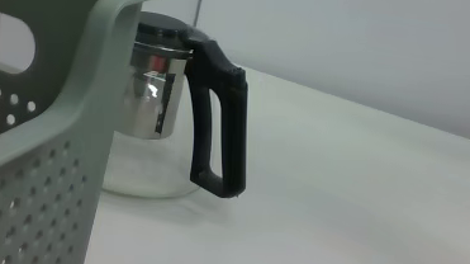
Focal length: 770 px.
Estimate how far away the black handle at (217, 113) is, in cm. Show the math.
Real size ≈ 11.1 cm
Opposite edges: (214, 40), (221, 197)
Size in the image = sqrt((221 - 214)^2 + (197 - 40)^2) = 157 px
Depth = focal length * real size / size in the image = 770 * 11.1 / 157 = 54.4 cm
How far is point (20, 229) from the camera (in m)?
0.250
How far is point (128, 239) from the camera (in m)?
0.502
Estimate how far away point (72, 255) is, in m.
0.306
